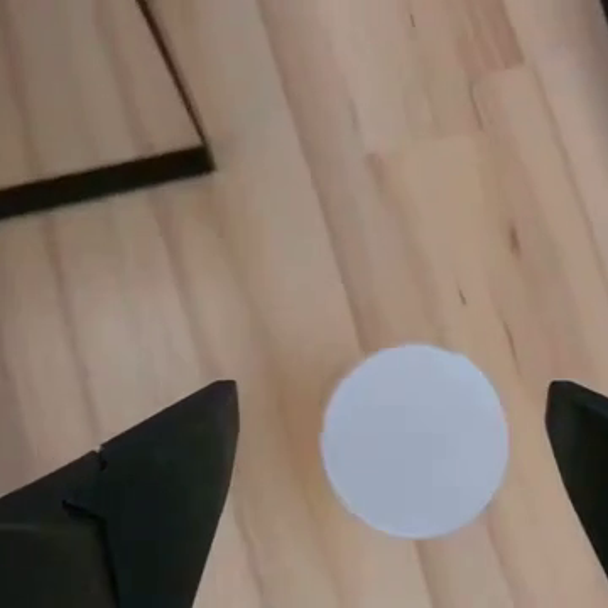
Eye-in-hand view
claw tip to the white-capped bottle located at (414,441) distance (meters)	0.028
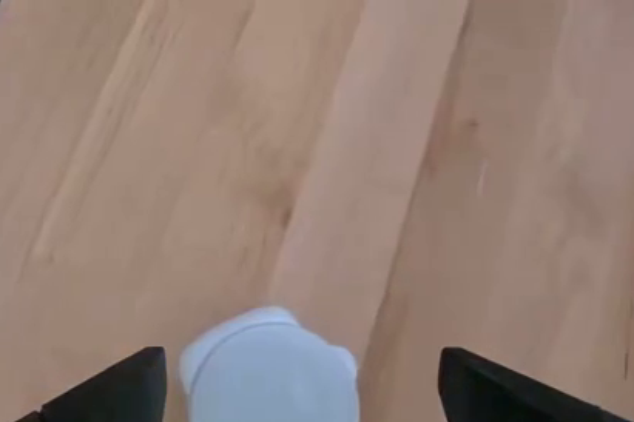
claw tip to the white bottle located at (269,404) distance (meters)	0.013
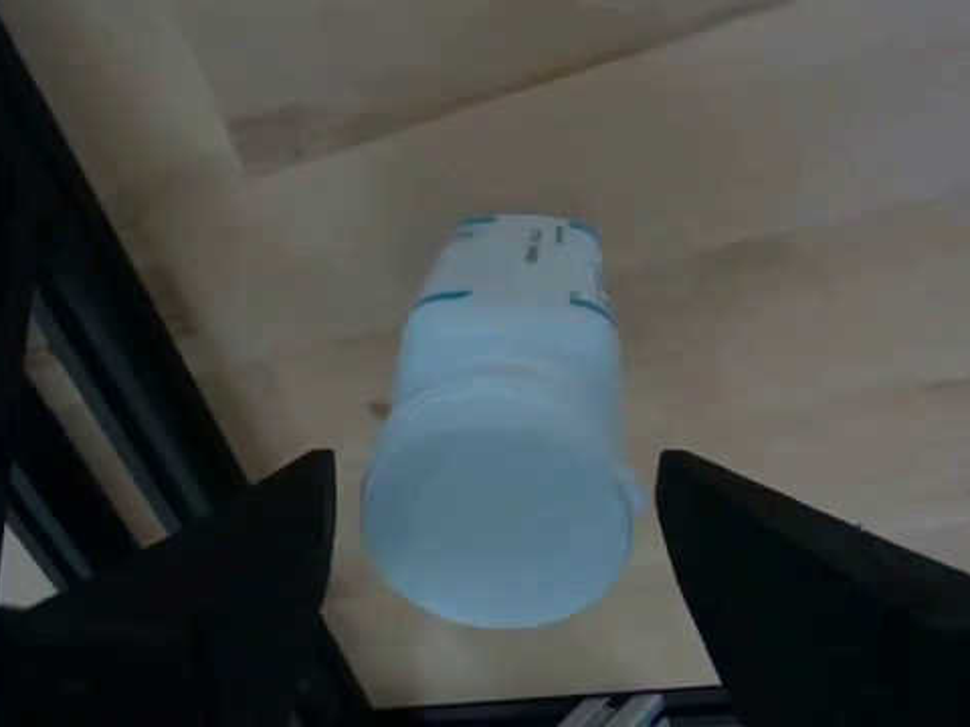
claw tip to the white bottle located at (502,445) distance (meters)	0.022
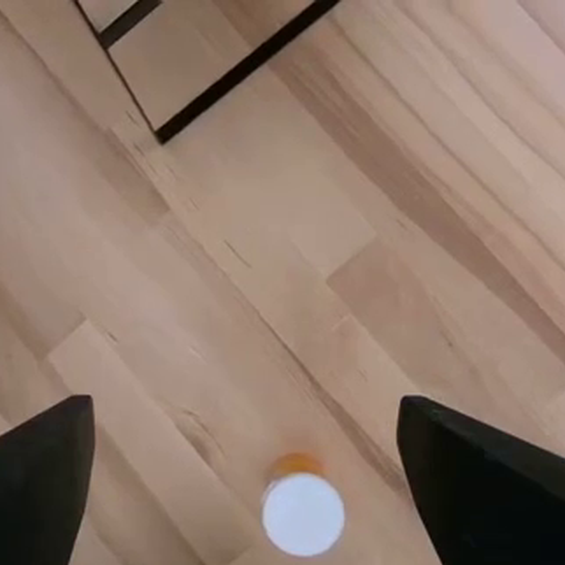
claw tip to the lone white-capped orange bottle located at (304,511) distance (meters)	0.226
